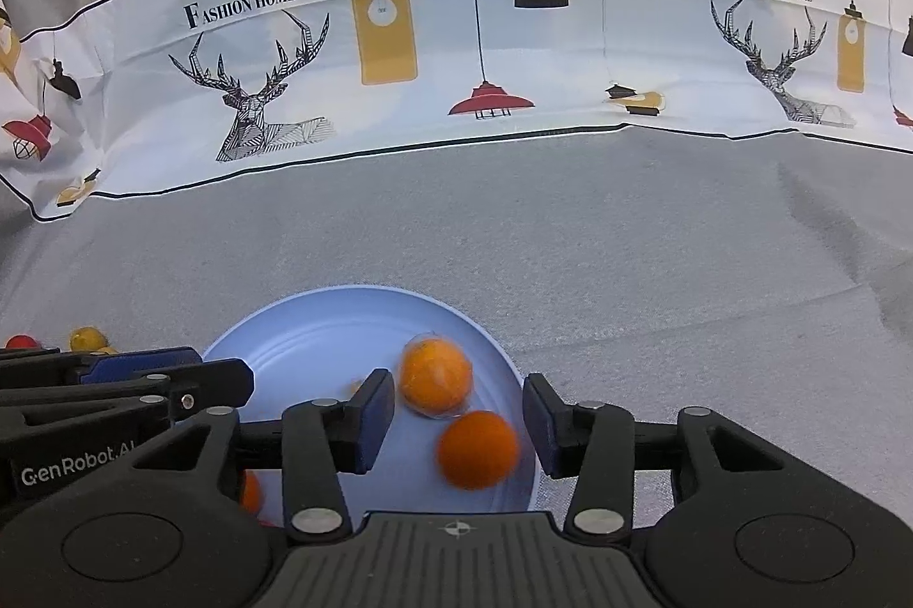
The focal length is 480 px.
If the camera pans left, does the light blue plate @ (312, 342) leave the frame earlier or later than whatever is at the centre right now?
Later
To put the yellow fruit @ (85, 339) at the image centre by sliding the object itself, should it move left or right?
Right
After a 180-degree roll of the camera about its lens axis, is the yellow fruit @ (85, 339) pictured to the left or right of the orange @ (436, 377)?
Right
